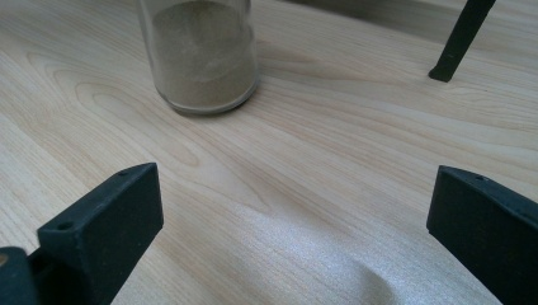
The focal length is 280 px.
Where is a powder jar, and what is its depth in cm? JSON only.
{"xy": [199, 57], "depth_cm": 15.4}
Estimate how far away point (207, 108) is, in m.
0.173
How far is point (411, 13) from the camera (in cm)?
28.0
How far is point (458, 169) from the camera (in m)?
0.082
